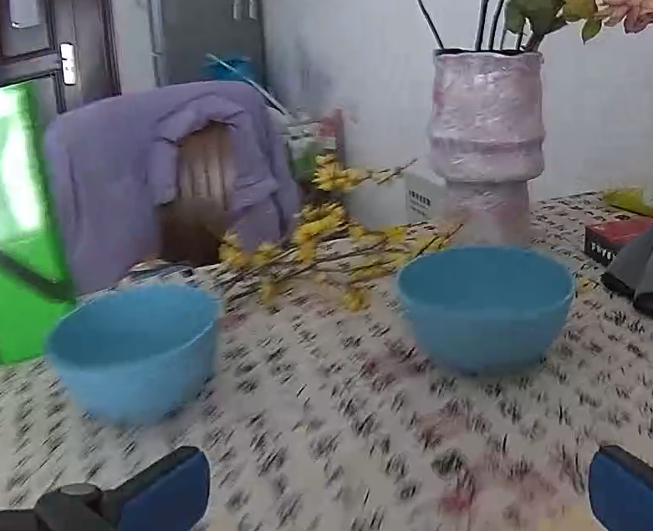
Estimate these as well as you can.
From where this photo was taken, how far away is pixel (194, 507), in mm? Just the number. 129
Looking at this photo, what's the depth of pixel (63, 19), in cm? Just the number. 415.4
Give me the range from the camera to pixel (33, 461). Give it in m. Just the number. 0.433
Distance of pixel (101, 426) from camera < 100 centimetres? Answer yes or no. Yes
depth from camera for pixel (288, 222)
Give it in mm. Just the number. 1328
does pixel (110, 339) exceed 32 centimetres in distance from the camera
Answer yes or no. Yes
